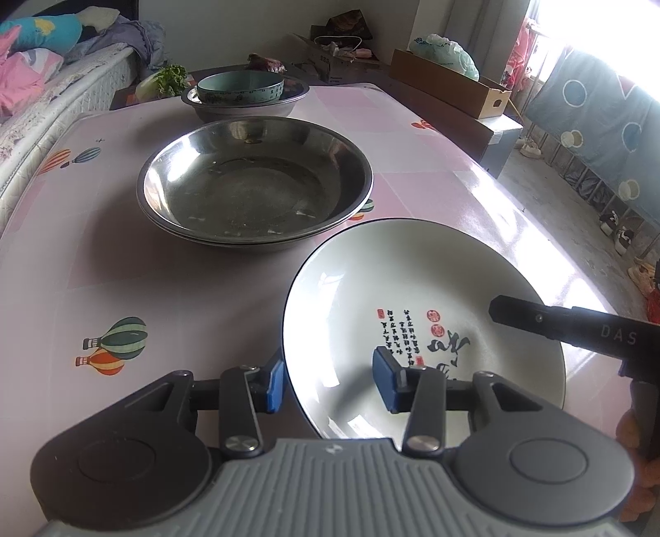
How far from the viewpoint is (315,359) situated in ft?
0.507

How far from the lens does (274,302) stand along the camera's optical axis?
195mm

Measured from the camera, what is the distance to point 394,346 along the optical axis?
18.0 centimetres

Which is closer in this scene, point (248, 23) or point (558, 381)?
point (558, 381)

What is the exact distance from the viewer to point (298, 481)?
49 mm

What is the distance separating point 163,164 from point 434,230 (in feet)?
0.757

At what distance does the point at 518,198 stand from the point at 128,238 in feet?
5.451

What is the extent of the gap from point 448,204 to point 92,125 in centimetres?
54.7

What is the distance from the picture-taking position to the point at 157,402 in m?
0.075

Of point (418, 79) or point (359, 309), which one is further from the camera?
point (418, 79)

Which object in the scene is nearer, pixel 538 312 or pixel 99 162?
pixel 538 312

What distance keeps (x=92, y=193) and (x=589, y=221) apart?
2.290 meters

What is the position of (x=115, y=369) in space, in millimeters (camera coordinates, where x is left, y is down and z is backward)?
(130, 53, -147)

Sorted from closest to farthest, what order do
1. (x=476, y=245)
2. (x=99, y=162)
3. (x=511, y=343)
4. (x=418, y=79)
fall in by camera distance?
(x=511, y=343)
(x=476, y=245)
(x=99, y=162)
(x=418, y=79)

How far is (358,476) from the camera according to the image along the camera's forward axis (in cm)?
5.1

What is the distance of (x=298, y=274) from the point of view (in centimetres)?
16.6

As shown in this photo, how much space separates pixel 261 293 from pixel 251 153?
0.557ft

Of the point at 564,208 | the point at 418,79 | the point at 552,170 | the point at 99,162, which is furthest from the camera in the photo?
the point at 552,170

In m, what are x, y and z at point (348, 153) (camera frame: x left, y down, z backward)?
(-0.016, -0.120, -0.268)

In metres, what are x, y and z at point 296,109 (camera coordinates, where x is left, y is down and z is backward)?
(0.051, -0.252, -0.398)

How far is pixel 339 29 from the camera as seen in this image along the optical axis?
4.310ft

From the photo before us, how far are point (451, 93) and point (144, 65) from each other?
53.52 inches

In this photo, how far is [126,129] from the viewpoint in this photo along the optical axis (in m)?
0.327
